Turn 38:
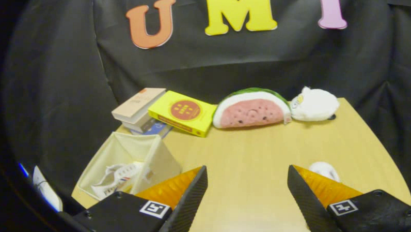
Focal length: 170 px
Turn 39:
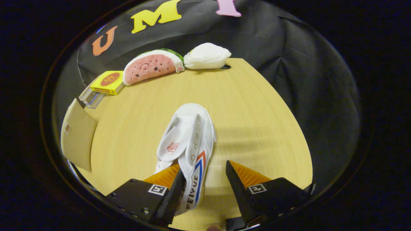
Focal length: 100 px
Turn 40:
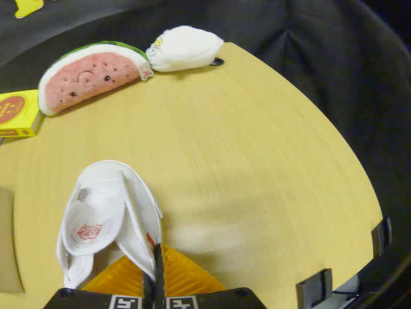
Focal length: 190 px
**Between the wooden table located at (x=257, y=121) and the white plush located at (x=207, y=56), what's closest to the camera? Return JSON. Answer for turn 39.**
{"result": "wooden table"}

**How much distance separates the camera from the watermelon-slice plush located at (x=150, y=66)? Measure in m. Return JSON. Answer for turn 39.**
{"result_m": 0.32}

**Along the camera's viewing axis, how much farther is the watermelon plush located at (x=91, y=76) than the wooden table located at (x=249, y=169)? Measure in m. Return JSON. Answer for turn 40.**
{"result_m": 0.06}

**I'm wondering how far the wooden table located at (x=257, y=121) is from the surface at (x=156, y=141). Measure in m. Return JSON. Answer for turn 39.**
{"result_m": 0.22}

